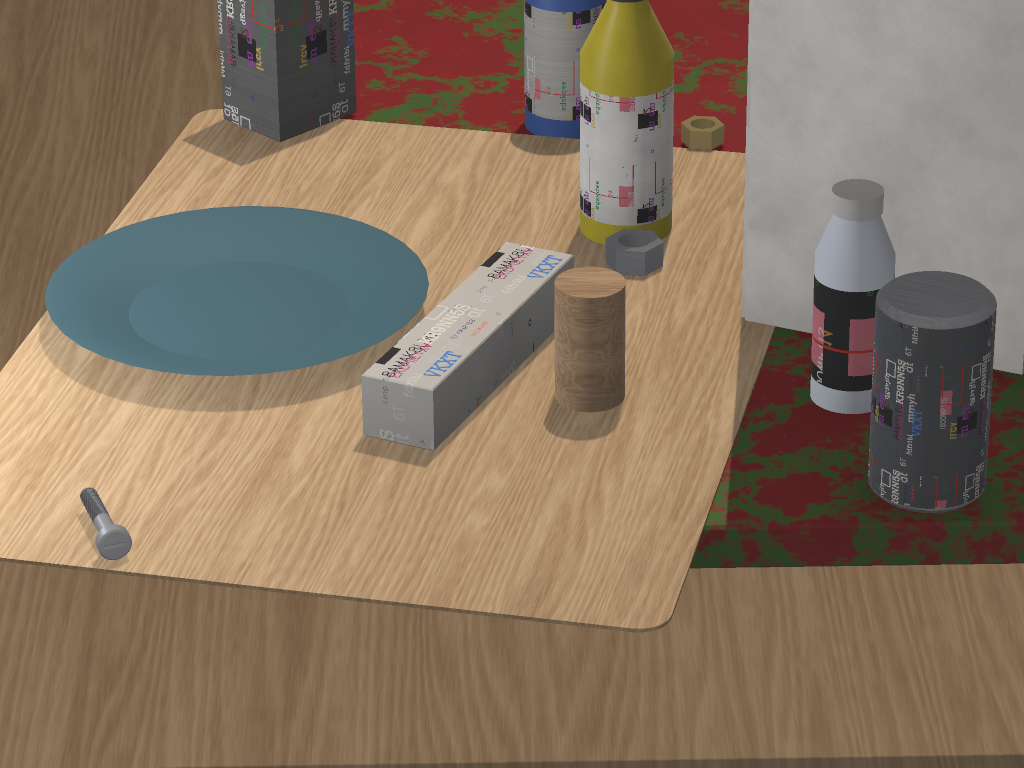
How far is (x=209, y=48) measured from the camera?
14.470 feet

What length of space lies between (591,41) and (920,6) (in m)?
0.268

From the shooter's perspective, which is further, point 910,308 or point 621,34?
point 621,34

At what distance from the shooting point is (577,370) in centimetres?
209.5

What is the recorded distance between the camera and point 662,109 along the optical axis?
2.269 metres

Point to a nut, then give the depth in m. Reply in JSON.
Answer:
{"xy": [702, 132], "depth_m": 2.430}

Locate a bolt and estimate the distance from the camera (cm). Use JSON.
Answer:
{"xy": [109, 532], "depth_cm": 195.1}

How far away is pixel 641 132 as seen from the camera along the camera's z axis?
2267 mm

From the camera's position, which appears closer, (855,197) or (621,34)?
(855,197)

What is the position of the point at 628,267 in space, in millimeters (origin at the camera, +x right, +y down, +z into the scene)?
(73, -73, 2264)

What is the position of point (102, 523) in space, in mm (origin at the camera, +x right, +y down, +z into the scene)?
(-224, 76, 1968)

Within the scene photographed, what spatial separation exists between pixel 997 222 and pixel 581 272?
246 millimetres

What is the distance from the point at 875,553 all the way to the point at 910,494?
0.038m

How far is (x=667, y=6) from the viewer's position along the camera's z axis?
8.768 feet

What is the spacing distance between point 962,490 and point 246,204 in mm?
590

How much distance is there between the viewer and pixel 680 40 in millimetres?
2614

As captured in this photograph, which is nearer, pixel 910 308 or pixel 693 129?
pixel 910 308

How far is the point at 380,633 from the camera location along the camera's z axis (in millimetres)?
3206

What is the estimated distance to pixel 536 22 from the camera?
2426 mm
